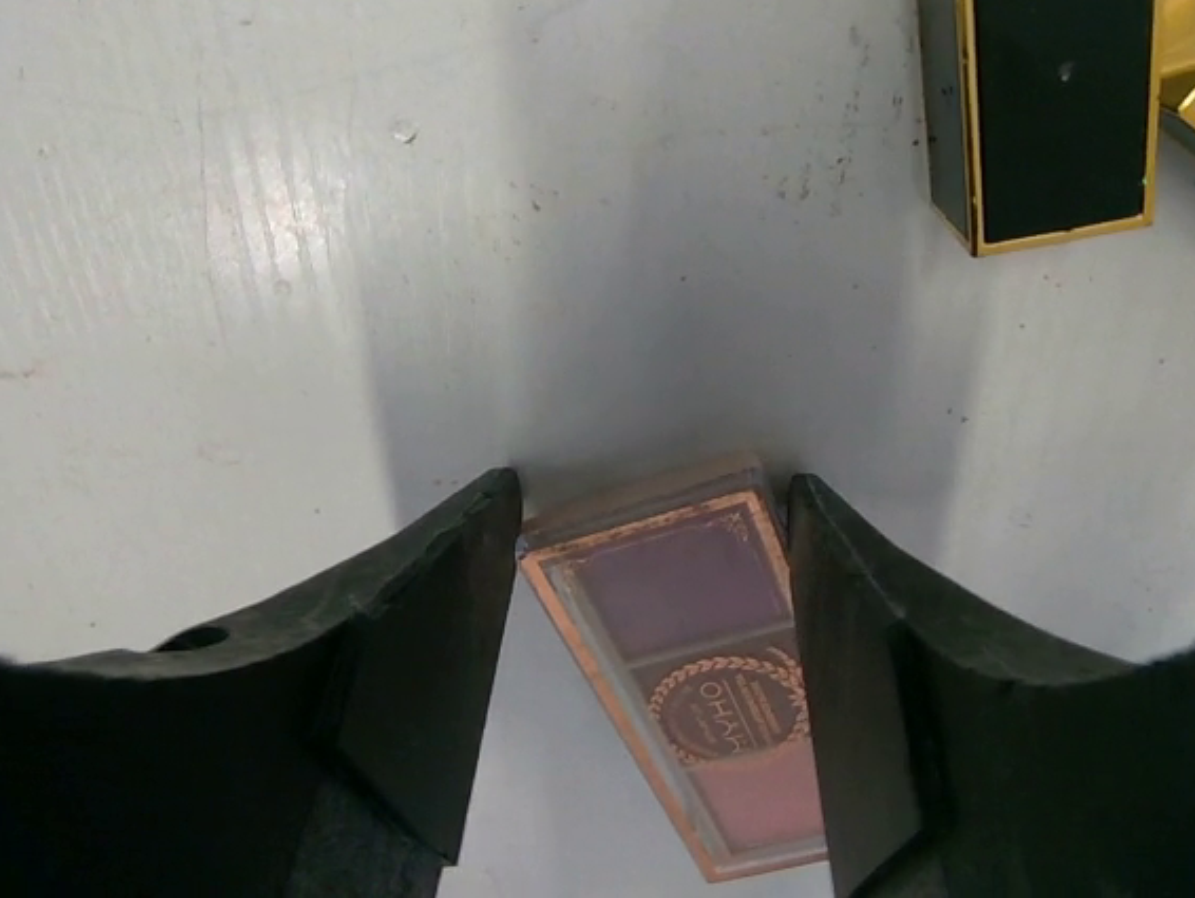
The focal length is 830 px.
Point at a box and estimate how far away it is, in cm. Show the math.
Pixel: (1037, 11)
Edges: (923, 80), (1159, 64)
Apparent size = √((1159 - 923)² + (80 - 64)²) = 237 px
Real size ≈ 2.8 cm
Depth = focal length · real size / apparent size = 830 · 2.8 / 237 = 9.8 cm
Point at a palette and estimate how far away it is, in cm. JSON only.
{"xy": [657, 580], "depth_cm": 15.4}
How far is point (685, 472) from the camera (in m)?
0.148
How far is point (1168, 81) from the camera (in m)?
0.100
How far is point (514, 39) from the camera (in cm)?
11.4
